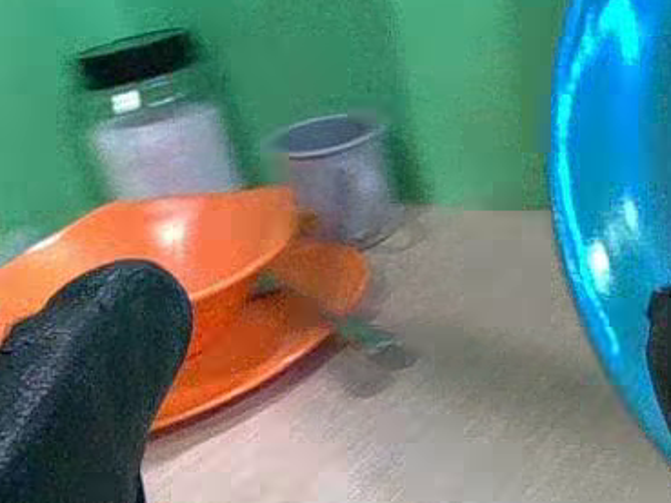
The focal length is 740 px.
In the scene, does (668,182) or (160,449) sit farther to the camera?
(160,449)

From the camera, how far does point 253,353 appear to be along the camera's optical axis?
415 millimetres

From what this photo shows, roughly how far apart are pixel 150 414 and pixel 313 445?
10.15 inches

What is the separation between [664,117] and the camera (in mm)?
178

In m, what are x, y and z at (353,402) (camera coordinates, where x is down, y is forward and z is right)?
(0.074, 0.362, 0.009)

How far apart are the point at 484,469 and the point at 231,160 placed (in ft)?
1.320

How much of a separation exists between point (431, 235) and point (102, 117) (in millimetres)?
276

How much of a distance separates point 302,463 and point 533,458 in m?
0.101

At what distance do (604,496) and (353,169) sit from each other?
10.66 inches

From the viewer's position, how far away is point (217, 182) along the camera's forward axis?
0.613 meters

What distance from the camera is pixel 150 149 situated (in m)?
0.578

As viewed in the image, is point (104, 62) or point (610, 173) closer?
point (610, 173)

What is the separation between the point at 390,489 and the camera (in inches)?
11.83

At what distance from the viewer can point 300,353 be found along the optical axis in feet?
1.289

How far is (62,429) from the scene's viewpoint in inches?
2.66

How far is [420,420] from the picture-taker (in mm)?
336

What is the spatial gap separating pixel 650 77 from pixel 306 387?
0.829ft

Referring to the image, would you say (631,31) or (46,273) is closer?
(631,31)

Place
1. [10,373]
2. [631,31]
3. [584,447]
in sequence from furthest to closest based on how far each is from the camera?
[584,447] → [631,31] → [10,373]

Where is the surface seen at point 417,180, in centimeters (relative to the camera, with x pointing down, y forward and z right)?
(-5.3, 54.9, 6.1)

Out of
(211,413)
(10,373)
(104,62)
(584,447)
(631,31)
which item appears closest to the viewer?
(10,373)

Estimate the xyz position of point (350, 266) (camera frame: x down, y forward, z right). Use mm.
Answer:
(9, 463, 9)

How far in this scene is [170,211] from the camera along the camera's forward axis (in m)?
0.501
